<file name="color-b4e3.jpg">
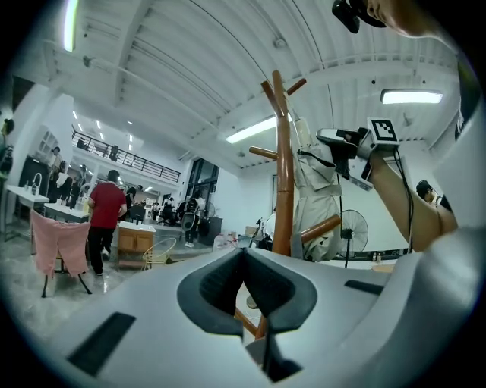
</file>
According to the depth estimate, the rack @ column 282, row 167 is 0.8 feet from the camera.
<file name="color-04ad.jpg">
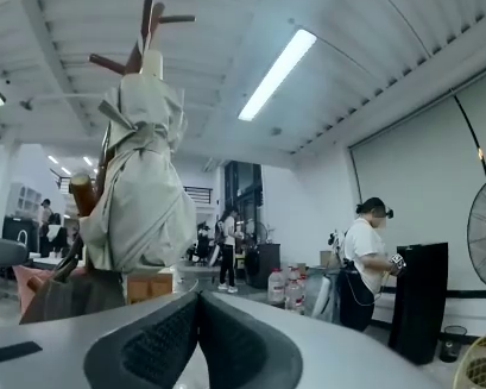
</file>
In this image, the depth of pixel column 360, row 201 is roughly 9.5 feet.
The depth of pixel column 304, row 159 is 12.7 feet.
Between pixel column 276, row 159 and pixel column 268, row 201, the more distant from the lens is pixel column 268, row 201.
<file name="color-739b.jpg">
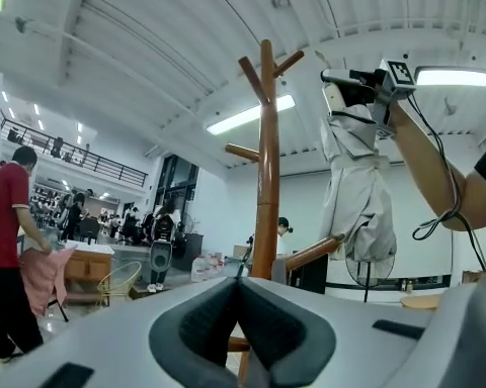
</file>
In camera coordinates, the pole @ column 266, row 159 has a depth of 0.9 feet.
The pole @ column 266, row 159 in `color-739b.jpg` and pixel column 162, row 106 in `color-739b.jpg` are 9.1 feet apart.
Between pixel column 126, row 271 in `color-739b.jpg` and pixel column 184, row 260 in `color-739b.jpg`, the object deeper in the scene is pixel column 184, row 260 in `color-739b.jpg`.
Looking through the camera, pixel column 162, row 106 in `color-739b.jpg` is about 7.2 feet away.
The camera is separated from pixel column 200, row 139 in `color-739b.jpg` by 10.1 feet.
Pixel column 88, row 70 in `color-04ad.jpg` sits 4.6 feet from the camera.
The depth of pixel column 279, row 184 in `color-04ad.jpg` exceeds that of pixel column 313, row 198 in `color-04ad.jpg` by 3.1 feet.
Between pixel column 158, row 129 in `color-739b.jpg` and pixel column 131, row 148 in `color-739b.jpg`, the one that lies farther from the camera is pixel column 131, row 148 in `color-739b.jpg`.
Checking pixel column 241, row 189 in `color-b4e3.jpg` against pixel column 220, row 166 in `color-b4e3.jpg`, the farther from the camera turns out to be pixel column 241, row 189 in `color-b4e3.jpg`.
